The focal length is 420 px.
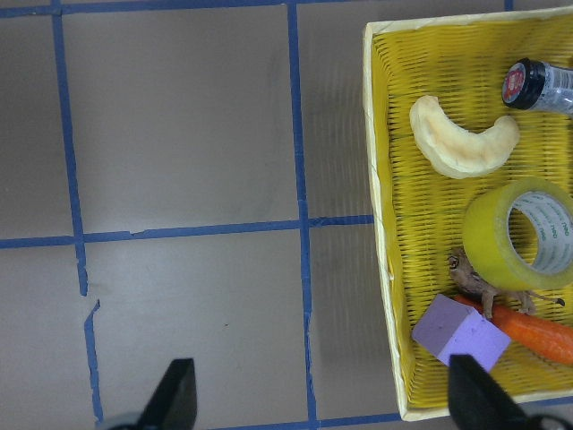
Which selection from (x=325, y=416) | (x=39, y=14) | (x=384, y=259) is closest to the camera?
(x=384, y=259)

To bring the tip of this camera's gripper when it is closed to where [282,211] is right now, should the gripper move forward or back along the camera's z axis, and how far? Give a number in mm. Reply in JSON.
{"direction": "forward", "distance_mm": 292}

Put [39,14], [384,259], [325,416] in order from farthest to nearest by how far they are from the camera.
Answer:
[325,416] → [39,14] → [384,259]

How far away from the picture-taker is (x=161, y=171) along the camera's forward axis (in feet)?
1.450

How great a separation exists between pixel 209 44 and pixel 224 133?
0.092 m

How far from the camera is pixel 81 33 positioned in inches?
16.65

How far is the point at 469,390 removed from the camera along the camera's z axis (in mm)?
129

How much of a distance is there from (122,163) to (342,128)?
0.237m

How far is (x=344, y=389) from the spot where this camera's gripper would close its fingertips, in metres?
0.351

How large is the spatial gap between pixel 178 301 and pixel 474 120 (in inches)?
14.80

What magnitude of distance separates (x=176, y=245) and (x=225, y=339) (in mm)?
119

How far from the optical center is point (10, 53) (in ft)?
1.383

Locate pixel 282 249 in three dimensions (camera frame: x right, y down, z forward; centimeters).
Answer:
(-0.6, 3.7, 45.7)

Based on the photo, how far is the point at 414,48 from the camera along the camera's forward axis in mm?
409

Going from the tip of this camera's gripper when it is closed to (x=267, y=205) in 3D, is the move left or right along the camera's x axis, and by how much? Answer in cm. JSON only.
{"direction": "left", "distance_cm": 3.4}

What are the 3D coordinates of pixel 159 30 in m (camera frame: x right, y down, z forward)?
(-0.131, -0.190, 0.426)

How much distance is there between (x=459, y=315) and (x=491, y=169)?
0.491ft

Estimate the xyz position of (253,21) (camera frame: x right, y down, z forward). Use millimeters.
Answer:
(-35, -201, 430)

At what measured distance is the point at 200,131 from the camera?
439 millimetres

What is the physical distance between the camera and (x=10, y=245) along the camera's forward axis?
44.2 cm

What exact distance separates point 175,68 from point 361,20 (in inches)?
7.87

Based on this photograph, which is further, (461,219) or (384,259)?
(461,219)

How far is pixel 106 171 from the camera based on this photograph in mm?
439

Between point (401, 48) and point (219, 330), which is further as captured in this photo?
point (219, 330)

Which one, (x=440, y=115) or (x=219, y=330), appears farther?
(x=219, y=330)

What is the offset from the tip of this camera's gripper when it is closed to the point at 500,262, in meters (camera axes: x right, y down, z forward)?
(0.188, -0.015, 0.229)

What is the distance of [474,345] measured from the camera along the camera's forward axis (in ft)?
1.325
